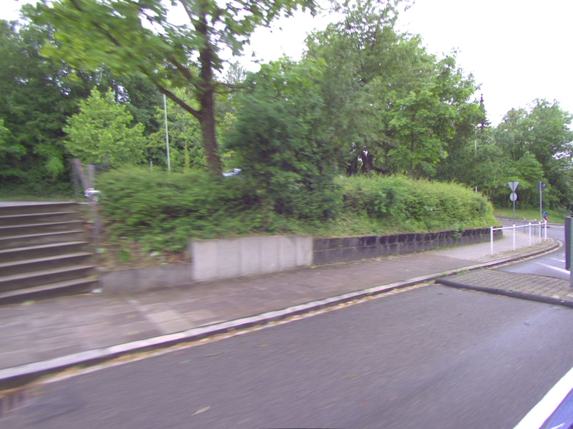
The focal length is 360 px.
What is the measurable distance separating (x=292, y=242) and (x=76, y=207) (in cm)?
452

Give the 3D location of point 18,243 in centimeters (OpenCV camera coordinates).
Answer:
(-446, 46, 617)

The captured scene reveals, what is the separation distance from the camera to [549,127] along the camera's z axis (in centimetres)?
4676

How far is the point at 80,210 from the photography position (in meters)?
7.48

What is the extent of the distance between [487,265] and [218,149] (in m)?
7.68

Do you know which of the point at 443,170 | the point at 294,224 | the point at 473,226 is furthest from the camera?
the point at 443,170

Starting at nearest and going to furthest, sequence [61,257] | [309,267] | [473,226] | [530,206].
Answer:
1. [61,257]
2. [309,267]
3. [473,226]
4. [530,206]

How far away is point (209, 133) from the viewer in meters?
8.86

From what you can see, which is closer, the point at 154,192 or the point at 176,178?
the point at 154,192

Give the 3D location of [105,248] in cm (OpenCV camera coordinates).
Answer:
(-323, 59, 654)

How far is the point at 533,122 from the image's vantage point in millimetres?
46801

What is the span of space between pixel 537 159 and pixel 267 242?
50129mm

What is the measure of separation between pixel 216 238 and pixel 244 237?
63cm

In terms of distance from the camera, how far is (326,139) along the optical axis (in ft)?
32.9

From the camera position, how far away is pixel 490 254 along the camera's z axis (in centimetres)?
1111

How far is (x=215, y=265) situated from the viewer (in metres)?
6.98

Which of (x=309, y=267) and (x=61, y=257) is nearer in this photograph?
(x=61, y=257)

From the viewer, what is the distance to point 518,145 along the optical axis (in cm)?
4665

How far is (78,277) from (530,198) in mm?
56110

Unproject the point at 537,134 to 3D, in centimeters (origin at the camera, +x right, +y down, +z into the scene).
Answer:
(3404, -1047, 4657)

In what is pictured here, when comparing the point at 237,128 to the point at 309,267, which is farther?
the point at 309,267

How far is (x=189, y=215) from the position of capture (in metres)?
7.44

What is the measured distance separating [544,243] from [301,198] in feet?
39.8
